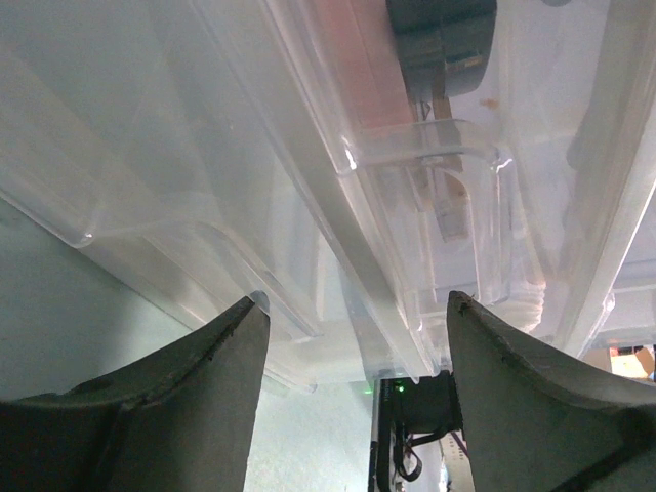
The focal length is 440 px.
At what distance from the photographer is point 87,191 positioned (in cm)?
12.0

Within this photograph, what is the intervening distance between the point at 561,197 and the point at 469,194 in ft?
0.087

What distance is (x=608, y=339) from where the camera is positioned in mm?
200

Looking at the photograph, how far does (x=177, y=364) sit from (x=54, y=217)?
2.04 inches

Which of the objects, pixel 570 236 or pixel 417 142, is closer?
pixel 417 142

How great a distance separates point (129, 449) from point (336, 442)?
25.6 cm

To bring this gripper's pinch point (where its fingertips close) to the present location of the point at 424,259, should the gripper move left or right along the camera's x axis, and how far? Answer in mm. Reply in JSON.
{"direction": "right", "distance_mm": 23}

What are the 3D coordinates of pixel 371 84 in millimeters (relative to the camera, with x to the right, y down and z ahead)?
(10, -35, 95)

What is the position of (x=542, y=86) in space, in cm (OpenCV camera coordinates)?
(4.8, -3.6, 9.4)

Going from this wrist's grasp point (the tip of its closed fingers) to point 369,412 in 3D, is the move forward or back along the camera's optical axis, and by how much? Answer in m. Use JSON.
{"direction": "forward", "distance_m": 0.241}

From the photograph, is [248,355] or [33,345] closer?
[33,345]

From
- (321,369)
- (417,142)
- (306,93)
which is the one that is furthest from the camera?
(321,369)

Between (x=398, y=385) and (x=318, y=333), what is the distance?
28.0 cm

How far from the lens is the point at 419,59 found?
3.59 inches

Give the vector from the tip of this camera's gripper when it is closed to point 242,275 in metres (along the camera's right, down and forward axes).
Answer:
(-0.041, -0.008, 0.012)

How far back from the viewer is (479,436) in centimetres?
10.5

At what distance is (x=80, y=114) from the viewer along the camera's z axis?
11.5cm

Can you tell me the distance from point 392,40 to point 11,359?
0.102 m

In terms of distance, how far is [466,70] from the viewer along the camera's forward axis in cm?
9.3

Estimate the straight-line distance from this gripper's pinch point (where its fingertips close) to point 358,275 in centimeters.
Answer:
2.0

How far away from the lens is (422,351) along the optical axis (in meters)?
0.181

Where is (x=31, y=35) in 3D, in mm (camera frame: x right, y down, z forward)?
(-66, -47, 103)

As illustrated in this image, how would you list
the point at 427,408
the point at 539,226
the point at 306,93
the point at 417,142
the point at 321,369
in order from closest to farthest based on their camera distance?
the point at 306,93
the point at 417,142
the point at 539,226
the point at 321,369
the point at 427,408

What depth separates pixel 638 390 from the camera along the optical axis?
0.063 m

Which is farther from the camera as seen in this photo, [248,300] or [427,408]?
[427,408]

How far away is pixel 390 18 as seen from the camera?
85mm
